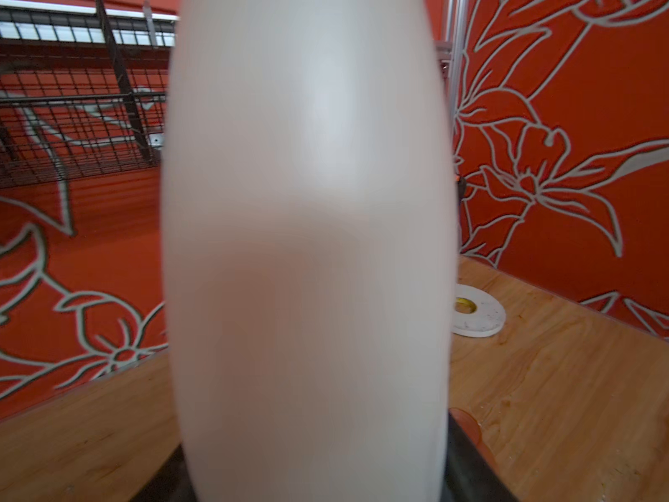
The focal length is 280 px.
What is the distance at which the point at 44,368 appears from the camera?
37.1 centimetres

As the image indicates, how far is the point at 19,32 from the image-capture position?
0.248m

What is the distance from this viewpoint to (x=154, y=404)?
1.142 feet

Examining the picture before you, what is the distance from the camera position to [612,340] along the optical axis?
39.9 centimetres

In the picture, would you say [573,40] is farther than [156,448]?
Yes

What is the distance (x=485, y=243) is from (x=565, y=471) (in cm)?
47.1

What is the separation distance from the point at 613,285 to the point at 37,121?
0.840m

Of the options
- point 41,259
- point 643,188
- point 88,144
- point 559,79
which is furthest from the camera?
point 559,79

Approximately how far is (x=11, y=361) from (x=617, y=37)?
3.009 ft

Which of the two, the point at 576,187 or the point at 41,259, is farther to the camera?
the point at 576,187

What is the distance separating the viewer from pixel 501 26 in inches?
20.27

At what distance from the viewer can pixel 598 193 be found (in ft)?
1.548

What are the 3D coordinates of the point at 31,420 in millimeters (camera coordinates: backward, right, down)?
(-337, -361, 188)

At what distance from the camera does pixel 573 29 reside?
43.7 cm

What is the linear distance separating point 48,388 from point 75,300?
122 mm

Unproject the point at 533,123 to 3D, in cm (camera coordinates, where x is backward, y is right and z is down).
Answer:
(-51.8, 37.0, -22.3)

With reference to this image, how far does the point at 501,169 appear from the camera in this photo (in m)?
0.588

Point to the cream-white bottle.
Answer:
[309,218]
